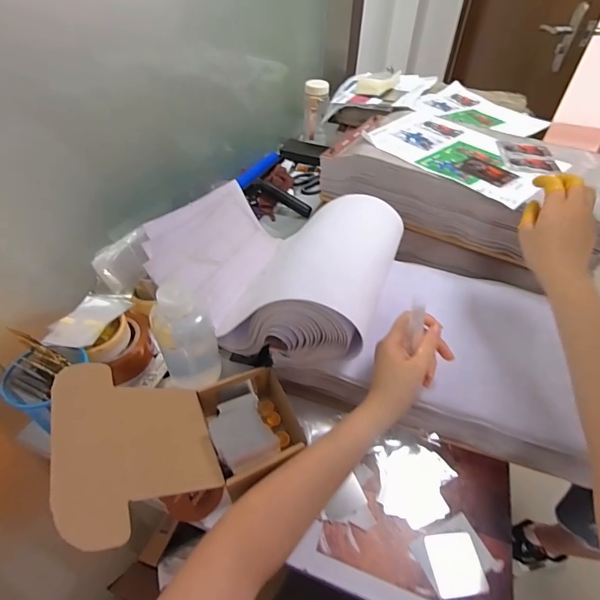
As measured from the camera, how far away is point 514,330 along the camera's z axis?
0.544m

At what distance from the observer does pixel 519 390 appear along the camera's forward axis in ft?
1.611

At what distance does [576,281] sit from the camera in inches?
16.14

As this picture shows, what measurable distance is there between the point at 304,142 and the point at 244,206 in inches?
19.43

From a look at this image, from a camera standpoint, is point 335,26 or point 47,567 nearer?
point 47,567

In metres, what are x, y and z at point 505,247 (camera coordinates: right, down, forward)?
(0.329, -0.084, 0.603)

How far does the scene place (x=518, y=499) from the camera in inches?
41.65

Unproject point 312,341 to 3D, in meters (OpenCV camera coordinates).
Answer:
(0.016, 0.051, 0.462)

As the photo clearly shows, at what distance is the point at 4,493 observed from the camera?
1.851 feet

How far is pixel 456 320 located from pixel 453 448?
0.619 ft

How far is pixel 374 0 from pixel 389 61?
27.9 cm

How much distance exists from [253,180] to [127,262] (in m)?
0.377

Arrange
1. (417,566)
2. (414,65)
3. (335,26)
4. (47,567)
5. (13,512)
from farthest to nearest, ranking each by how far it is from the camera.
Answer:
(414,65) > (335,26) > (47,567) > (13,512) > (417,566)

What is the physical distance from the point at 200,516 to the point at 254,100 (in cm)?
104.6

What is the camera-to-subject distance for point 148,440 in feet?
1.249

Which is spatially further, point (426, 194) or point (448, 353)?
point (426, 194)

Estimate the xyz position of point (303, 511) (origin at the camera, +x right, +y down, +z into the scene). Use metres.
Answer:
(0.004, 0.223, 0.398)

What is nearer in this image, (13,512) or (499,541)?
(499,541)

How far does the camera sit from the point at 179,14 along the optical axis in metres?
1.084

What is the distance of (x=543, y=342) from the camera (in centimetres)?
51.7

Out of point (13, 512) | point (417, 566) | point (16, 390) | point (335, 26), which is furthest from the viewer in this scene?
point (335, 26)

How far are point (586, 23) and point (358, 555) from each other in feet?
5.403

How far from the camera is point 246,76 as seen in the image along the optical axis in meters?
1.248
